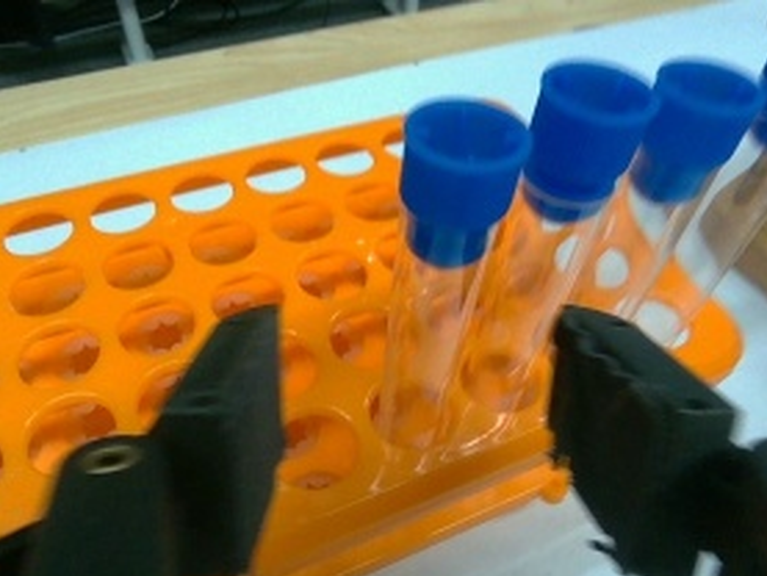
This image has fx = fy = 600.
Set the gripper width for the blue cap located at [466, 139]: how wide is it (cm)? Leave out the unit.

1.5

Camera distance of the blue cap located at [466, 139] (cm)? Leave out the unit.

7.8

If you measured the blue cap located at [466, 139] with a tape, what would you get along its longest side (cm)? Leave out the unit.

2.2

